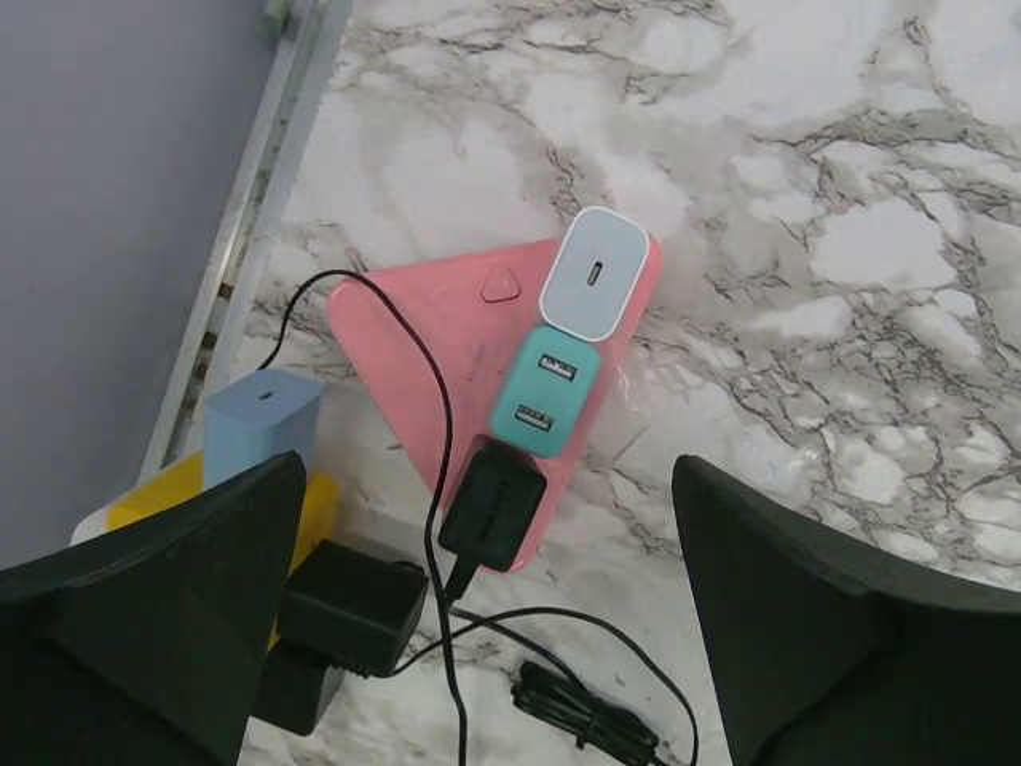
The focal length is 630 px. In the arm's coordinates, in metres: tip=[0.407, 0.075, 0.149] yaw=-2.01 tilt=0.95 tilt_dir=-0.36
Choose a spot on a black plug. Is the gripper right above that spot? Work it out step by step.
Black plug: at (501, 490)
Spot straight below the gripper: (512, 461)
Offset right in the image: about -0.004 m
Offset up in the image: about -0.008 m
Image right, in the arm's axes = (cos(yaw), sin(yaw)) = (cos(-2.01), sin(-2.01)) = (-0.425, -0.905)
Image up, in the arm's axes = (-sin(yaw), cos(yaw)) = (0.905, -0.425)
Move = offset right * image right + offset up * image up = -0.004 * (-0.425, -0.905) + (-0.008) * (0.905, -0.425) = (-0.006, 0.007) m
New position = tip + move = (0.407, 0.075) + (-0.006, 0.007) = (0.401, 0.082) m
Distance to move = sqrt((-0.006)^2 + 0.007^2) = 0.009 m
Lined up (within 0.02 m)? 0.009 < 0.02, so yes
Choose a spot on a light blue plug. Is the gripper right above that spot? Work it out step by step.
Light blue plug: at (264, 415)
Spot straight below the gripper: (512, 461)
Offset right in the image: about -0.085 m
Offset up in the image: about 0.015 m
Image right, in the arm's axes = (cos(yaw), sin(yaw)) = (cos(-2.01), sin(-2.01)) = (-0.425, -0.905)
Image up, in the arm's axes = (-sin(yaw), cos(yaw)) = (0.905, -0.425)
Move = offset right * image right + offset up * image up = -0.085 * (-0.425, -0.905) + 0.015 * (0.905, -0.425) = (0.050, 0.071) m
New position = tip + move = (0.407, 0.075) + (0.050, 0.071) = (0.457, 0.146) m
Distance to move = sqrt(0.050^2 + 0.071^2) = 0.087 m
Lined up (within 0.02 m)? 0.087 >= 0.02, so no
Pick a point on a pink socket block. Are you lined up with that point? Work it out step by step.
Pink socket block: at (469, 304)
Spot straight below the gripper: (512, 461)
Offset right in the image: about -0.020 m
Offset up in the image: about 0.060 m
Image right, in the arm's axes = (cos(yaw), sin(yaw)) = (cos(-2.01), sin(-2.01)) = (-0.425, -0.905)
Image up, in the arm's axes = (-sin(yaw), cos(yaw)) = (0.905, -0.425)
Move = offset right * image right + offset up * image up = -0.020 * (-0.425, -0.905) + 0.060 * (0.905, -0.425) = (0.063, -0.007) m
New position = tip + move = (0.407, 0.075) + (0.063, -0.007) = (0.470, 0.068) m
Distance to move = sqrt(0.063^2 + (-0.007)^2) = 0.063 m
Lined up (within 0.02 m)? 0.063 >= 0.02, so no
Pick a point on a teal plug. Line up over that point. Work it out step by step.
Teal plug: at (554, 371)
Spot straight below the gripper: (512, 461)
Offset right in the image: about 0.014 m
Offset up in the image: about 0.030 m
Image right, in the arm's axes = (cos(yaw), sin(yaw)) = (cos(-2.01), sin(-2.01)) = (-0.425, -0.905)
Image up, in the arm's axes = (-sin(yaw), cos(yaw)) = (0.905, -0.425)
Move = offset right * image right + offset up * image up = 0.014 * (-0.425, -0.905) + 0.030 * (0.905, -0.425) = (0.021, -0.025) m
New position = tip + move = (0.407, 0.075) + (0.021, -0.025) = (0.428, 0.050) m
Distance to move = sqrt(0.021^2 + (-0.025)^2) = 0.033 m
Already lined up (within 0.02 m)? 0.033 >= 0.02, so no
